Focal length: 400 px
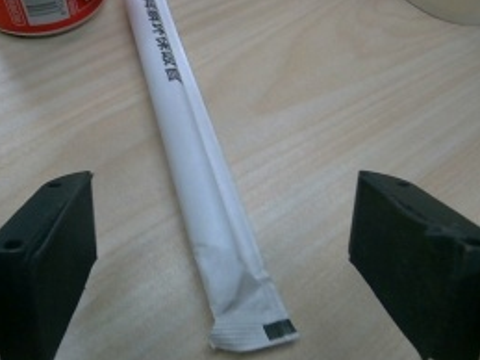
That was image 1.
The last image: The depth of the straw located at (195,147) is 5.4 inches.
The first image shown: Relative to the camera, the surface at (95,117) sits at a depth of 5.6 inches.
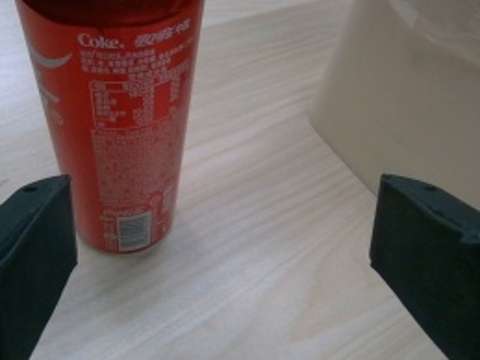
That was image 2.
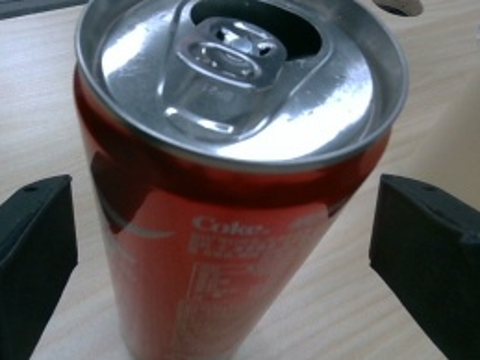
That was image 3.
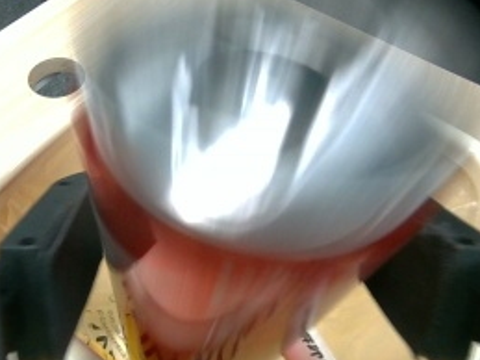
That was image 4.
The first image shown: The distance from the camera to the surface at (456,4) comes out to 7.4 inches.
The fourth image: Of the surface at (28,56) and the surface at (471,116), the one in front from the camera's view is the surface at (28,56).
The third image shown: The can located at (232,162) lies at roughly 2.1 inches from the camera.
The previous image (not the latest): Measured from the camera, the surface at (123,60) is 2.5 inches away.
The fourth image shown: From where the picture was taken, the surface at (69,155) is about 5.7 inches away.
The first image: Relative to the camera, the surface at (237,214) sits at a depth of 5.0 inches.
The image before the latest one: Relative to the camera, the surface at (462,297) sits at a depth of 3.0 inches.
